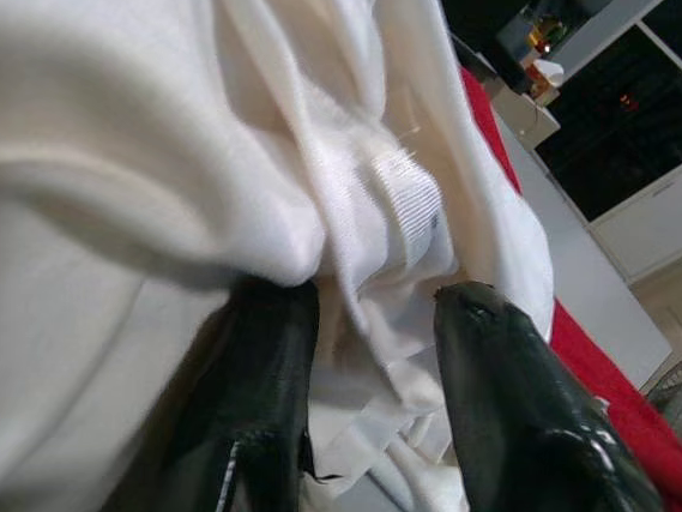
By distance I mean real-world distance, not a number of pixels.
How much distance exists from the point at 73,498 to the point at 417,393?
88 mm

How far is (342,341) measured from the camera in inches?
4.19

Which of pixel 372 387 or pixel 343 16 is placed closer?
pixel 343 16

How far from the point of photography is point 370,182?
0.088m

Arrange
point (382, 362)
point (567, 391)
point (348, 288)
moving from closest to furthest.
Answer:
1. point (567, 391)
2. point (348, 288)
3. point (382, 362)

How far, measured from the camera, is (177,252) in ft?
0.211

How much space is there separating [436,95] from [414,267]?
3.5cm

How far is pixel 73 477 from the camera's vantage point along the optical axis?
63 mm

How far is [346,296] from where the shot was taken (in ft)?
0.295

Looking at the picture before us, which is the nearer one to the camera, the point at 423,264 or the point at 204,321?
the point at 204,321

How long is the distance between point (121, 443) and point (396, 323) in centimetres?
6.2

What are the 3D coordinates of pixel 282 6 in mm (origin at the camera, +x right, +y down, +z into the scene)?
(-10, -40, 79)

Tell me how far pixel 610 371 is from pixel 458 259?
23.6cm

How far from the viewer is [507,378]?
70mm

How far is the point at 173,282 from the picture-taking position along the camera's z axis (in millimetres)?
70

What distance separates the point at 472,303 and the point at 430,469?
94 mm

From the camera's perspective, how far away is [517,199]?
0.373 feet

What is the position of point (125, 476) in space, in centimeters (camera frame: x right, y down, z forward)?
(-3.1, 3.2, 6.8)

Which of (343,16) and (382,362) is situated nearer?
(343,16)

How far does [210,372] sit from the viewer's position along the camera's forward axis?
0.221ft

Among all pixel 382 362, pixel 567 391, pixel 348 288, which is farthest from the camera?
pixel 382 362

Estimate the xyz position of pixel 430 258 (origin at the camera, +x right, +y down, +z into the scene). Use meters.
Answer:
(0.019, 0.001, 0.103)

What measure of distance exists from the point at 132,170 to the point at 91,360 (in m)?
0.024
